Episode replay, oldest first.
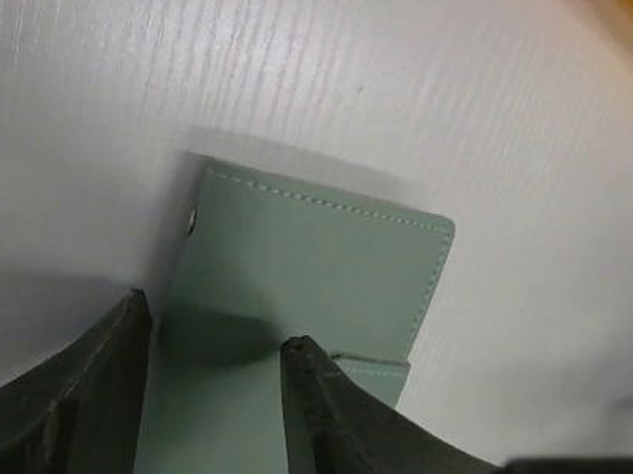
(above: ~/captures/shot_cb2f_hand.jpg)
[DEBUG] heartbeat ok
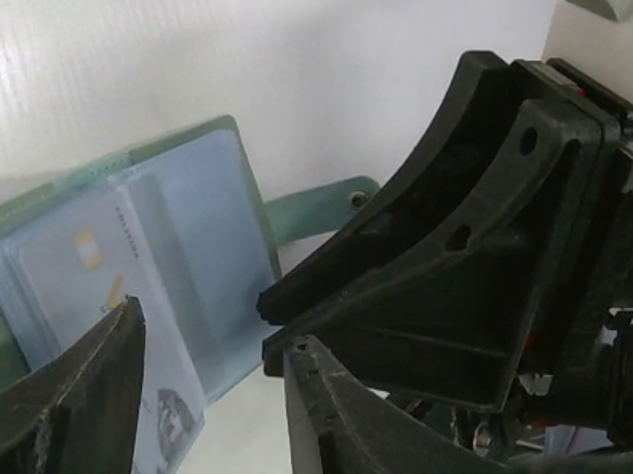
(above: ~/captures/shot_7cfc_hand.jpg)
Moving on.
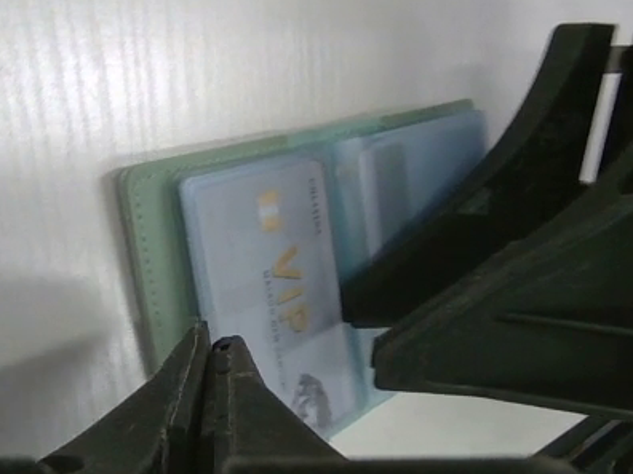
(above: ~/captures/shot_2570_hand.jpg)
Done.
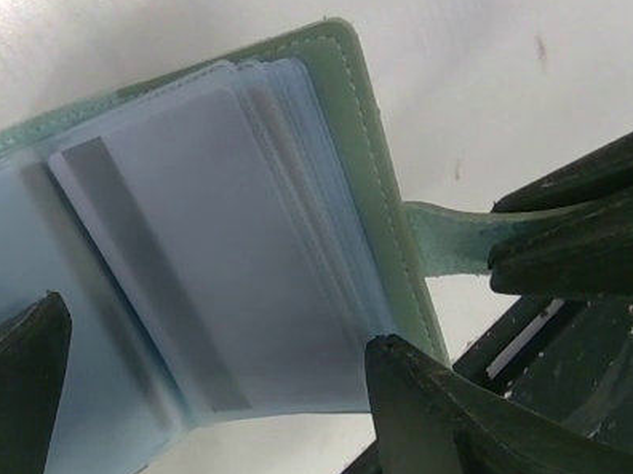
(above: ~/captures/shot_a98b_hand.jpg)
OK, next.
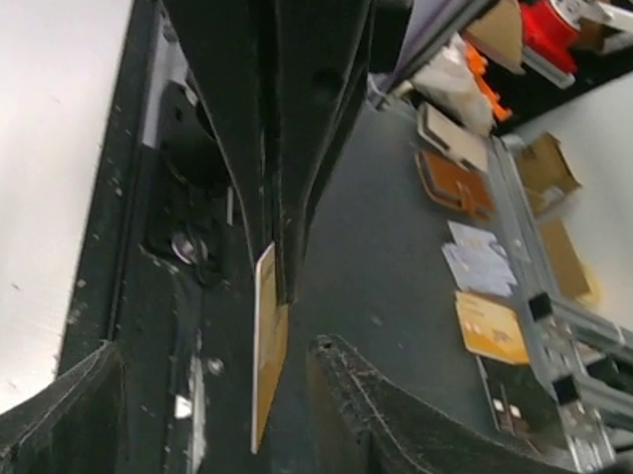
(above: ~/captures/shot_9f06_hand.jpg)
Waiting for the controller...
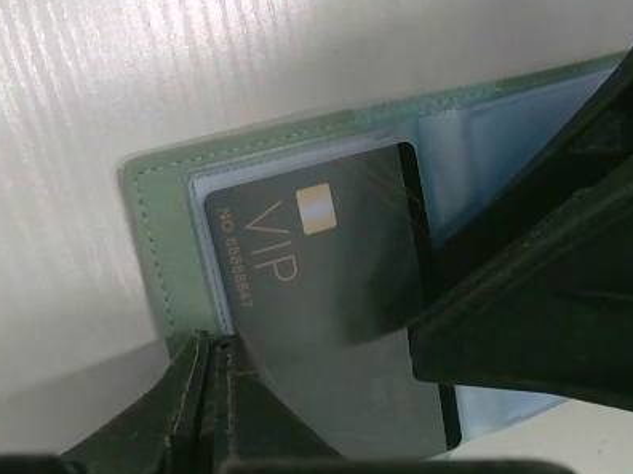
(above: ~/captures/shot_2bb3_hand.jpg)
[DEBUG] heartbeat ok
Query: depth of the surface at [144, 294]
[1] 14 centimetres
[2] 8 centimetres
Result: [1] 14 centimetres
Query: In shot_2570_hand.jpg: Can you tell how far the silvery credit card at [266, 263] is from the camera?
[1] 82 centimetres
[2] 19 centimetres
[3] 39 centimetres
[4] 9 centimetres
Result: [2] 19 centimetres
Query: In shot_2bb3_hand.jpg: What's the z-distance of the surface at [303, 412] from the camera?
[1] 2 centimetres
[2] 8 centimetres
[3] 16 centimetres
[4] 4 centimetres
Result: [3] 16 centimetres
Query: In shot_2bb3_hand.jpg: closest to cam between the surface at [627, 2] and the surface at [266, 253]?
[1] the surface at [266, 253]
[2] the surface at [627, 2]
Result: [1] the surface at [266, 253]
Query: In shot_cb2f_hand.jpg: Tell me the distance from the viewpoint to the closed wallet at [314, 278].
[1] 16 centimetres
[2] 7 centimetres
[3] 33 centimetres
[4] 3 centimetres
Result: [1] 16 centimetres
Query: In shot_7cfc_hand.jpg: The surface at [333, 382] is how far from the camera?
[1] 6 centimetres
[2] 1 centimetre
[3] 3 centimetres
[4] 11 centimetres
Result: [4] 11 centimetres
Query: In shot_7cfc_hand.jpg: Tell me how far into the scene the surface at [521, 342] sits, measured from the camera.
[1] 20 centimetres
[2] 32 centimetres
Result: [1] 20 centimetres
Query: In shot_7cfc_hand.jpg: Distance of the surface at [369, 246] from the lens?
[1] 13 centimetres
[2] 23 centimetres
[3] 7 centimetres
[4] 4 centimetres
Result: [2] 23 centimetres
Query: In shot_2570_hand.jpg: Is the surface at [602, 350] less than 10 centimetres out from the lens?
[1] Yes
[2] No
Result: [2] No
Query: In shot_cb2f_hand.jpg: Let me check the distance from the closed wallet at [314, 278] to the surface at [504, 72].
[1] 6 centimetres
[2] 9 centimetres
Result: [2] 9 centimetres
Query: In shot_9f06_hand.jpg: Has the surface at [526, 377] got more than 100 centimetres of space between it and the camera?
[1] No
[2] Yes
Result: [1] No
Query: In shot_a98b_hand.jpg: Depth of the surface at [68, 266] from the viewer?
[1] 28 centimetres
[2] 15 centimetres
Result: [2] 15 centimetres
